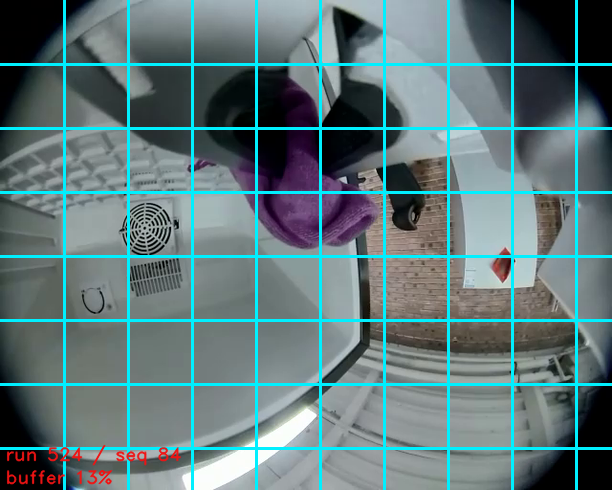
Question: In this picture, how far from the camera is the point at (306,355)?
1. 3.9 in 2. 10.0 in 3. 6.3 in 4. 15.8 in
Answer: 1. 3.9 in

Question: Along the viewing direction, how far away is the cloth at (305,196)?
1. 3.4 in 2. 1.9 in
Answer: 1. 3.4 in

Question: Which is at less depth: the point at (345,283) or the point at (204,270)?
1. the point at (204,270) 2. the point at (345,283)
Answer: 2. the point at (345,283)

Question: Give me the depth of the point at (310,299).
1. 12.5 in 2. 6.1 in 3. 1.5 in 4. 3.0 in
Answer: 2. 6.1 in

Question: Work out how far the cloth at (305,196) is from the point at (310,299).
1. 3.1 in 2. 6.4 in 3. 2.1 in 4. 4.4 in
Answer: 4. 4.4 in

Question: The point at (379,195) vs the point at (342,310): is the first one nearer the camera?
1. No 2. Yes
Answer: 1. No

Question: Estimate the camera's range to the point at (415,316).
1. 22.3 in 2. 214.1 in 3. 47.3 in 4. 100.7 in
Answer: 3. 47.3 in

